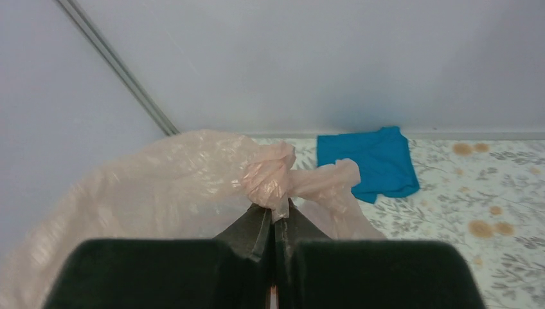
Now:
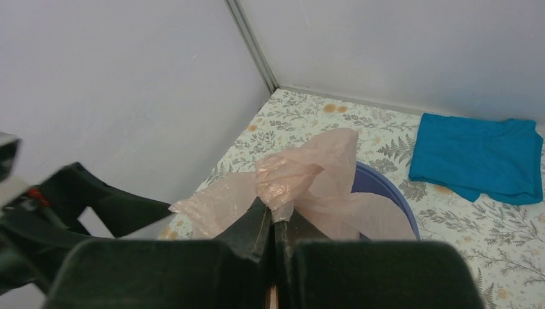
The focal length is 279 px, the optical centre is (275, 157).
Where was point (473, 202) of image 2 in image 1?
[374, 203]
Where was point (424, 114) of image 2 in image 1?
[318, 137]
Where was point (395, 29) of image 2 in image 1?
[275, 68]
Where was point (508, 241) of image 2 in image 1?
[407, 229]
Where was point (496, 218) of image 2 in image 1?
[394, 212]
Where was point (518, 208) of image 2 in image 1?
[406, 199]
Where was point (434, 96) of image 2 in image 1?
[322, 120]
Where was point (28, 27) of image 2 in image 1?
out of view
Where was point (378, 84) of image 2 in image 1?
[273, 117]
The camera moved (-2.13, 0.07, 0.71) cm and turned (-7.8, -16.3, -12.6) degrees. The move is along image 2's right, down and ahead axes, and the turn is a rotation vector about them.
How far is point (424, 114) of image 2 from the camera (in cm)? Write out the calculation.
In image 1: (318, 137)
Lens distortion: small
Without the rotation = (318, 137) rotated by (7.8, 16.3, 12.6) degrees = (415, 115)
Shift in x = 415 - 424 = -9 px, too small to triangulate
Estimated depth ≈ 69.8 cm
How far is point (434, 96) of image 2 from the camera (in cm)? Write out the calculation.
In image 1: (322, 120)
Lens distortion: small
Without the rotation = (322, 120) rotated by (7.8, 16.3, 12.6) degrees = (425, 97)
Shift in x = 425 - 434 = -9 px, too small to triangulate
Estimated depth ≈ 67.7 cm
